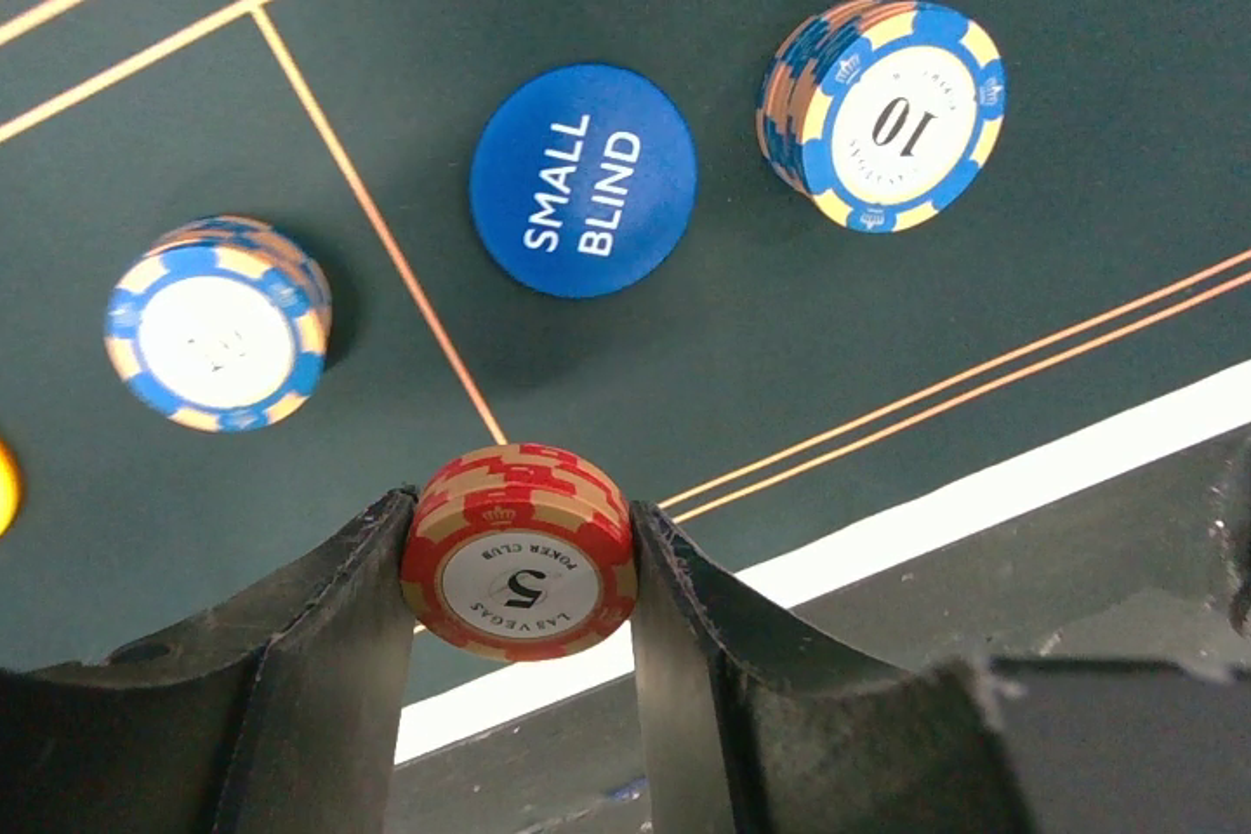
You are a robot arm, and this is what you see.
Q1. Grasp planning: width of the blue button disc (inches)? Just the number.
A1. 1.9

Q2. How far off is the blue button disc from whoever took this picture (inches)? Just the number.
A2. 6.2

